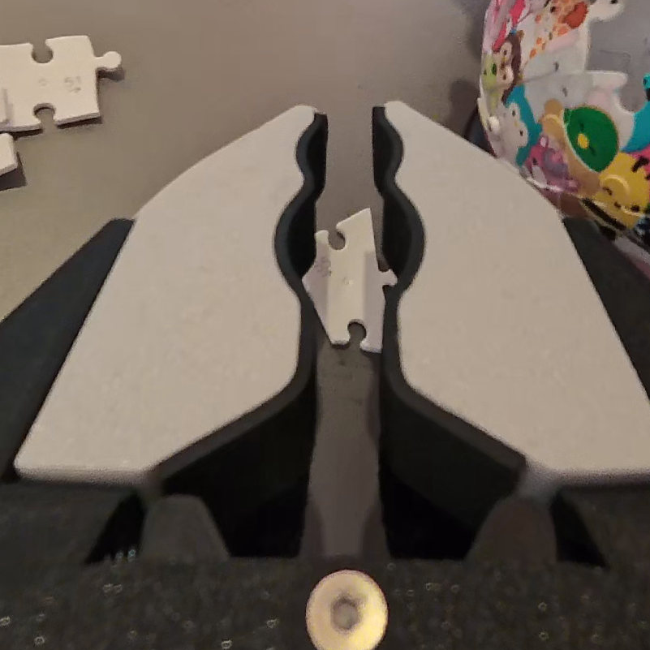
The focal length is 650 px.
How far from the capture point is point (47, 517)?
6.7 centimetres

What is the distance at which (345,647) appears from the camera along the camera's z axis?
6.1 cm

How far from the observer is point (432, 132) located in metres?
0.109

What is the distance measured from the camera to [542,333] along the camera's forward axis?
0.079 meters

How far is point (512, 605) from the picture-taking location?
56 millimetres

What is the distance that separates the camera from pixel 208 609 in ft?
0.187
